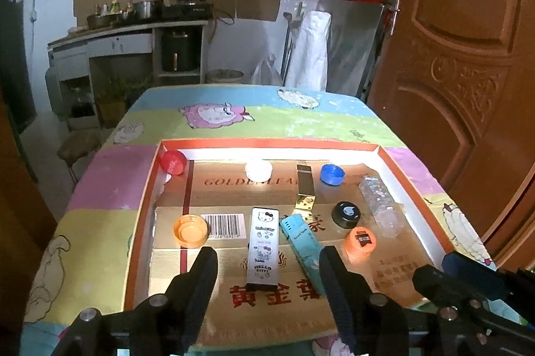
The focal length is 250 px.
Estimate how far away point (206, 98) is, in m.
0.469
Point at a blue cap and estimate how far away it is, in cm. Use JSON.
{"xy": [332, 174], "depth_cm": 29.6}
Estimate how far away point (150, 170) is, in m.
0.231
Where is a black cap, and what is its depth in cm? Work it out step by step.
Position in the image: (345, 214)
Endpoints: (333, 208), (358, 221)
Apparent span = √((358 − 333)² + (221 − 208)²) = 28 px
Physical span ≈ 2.9 cm
Distance = focal length × physical span / apparent span = 250 × 2.9 / 28 = 25.9 cm
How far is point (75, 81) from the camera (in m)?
1.290
